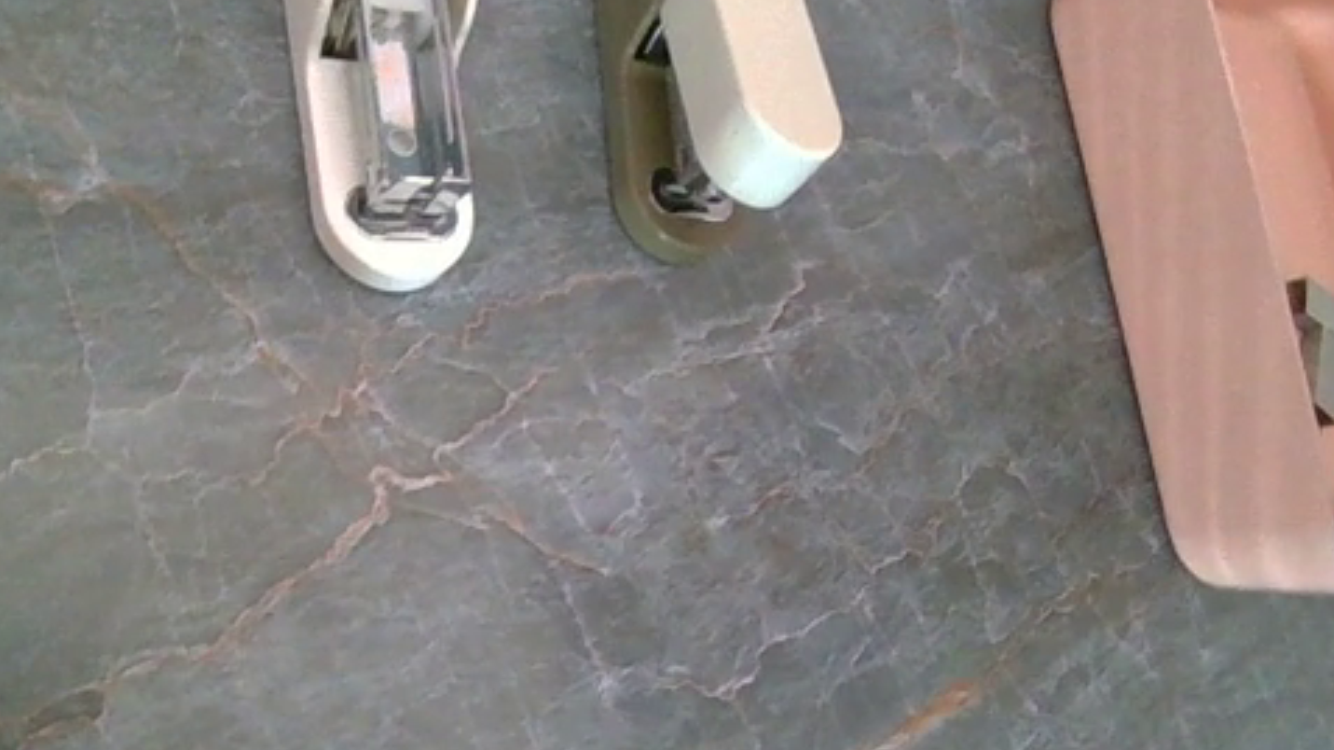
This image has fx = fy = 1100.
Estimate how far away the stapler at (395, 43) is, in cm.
18.3
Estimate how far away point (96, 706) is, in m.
0.159
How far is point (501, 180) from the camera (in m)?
0.207
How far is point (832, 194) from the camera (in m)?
0.245
